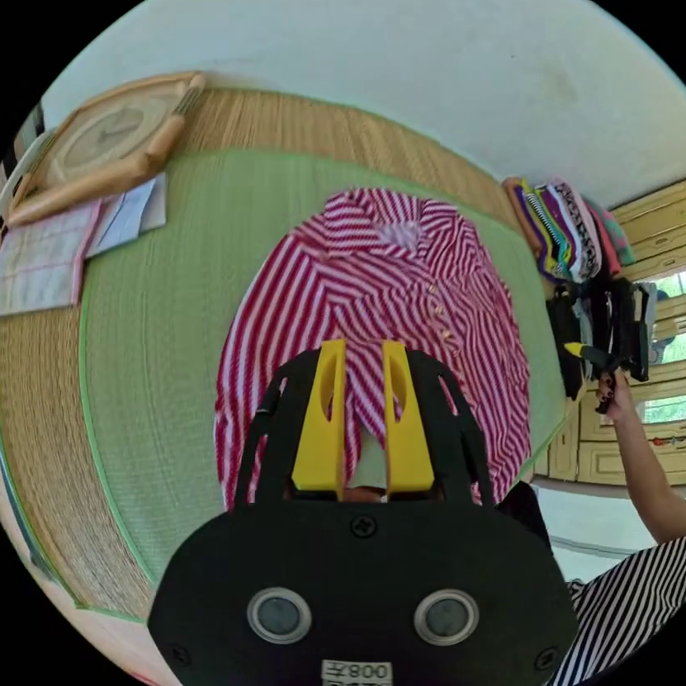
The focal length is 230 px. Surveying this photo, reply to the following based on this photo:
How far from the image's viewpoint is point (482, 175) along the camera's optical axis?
2.061 ft

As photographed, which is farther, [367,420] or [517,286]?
[517,286]

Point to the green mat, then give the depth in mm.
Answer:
[170, 295], 236 mm

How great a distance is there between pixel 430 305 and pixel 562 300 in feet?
2.59

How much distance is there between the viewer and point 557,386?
58.4cm

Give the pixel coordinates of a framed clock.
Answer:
(109, 142)

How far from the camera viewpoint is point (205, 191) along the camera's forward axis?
26.9cm

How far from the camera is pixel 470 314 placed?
41.5 cm

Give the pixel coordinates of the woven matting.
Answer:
(311, 125)

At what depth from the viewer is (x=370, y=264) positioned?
0.34m

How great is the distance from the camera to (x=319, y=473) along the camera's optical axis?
0.06m

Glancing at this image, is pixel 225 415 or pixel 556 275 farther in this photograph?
pixel 556 275

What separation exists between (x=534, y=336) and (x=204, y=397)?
0.79 m

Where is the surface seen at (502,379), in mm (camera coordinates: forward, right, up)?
(423, 342, -77)

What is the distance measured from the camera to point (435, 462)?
2.48 inches

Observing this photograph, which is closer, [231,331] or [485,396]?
[231,331]

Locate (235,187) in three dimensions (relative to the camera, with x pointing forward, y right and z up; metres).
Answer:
(0.288, -0.166, 0.232)

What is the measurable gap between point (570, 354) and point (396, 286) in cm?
76.9

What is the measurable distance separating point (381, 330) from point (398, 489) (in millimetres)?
285

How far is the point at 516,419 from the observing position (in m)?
0.41
